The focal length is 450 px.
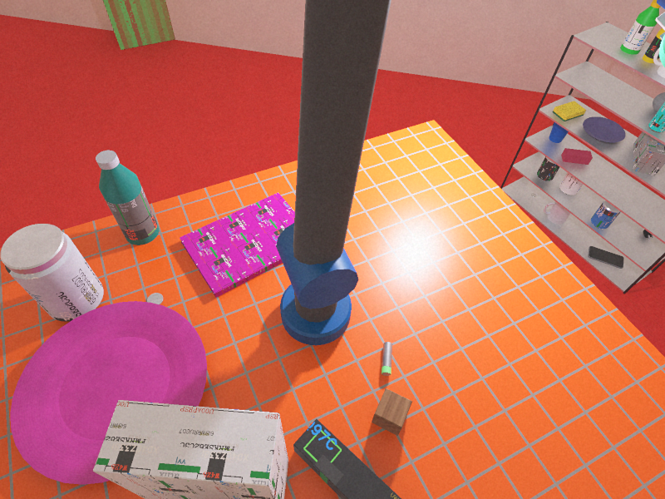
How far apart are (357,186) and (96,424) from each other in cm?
61.0

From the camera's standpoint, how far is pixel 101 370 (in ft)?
2.176

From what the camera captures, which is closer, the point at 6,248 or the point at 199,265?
the point at 6,248

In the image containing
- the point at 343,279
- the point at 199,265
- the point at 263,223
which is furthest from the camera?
the point at 263,223

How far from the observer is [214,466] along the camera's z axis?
0.404m

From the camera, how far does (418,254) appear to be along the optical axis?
81.9 cm

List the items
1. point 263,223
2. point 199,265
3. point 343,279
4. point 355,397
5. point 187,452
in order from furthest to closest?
1. point 263,223
2. point 199,265
3. point 355,397
4. point 343,279
5. point 187,452

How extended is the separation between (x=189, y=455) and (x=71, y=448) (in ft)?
0.961

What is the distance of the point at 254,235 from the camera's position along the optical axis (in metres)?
0.814

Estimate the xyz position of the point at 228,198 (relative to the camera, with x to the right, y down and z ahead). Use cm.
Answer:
(-20.7, -10.1, 88.7)

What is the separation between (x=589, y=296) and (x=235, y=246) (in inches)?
24.65

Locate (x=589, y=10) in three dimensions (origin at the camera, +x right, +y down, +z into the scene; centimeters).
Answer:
(133.9, -124.4, 232.6)

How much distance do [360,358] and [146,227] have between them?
43.5 cm

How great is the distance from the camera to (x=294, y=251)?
0.579 m

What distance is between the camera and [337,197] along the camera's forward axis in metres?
0.478

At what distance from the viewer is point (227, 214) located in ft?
2.827

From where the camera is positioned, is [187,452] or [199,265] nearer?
[187,452]

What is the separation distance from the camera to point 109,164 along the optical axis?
2.224 feet

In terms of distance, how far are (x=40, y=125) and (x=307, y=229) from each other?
2480 millimetres

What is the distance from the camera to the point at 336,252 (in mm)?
561

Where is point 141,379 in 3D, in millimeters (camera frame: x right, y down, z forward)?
(-280, 191, 657)

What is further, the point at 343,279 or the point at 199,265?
the point at 199,265

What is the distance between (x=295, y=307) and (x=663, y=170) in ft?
5.285
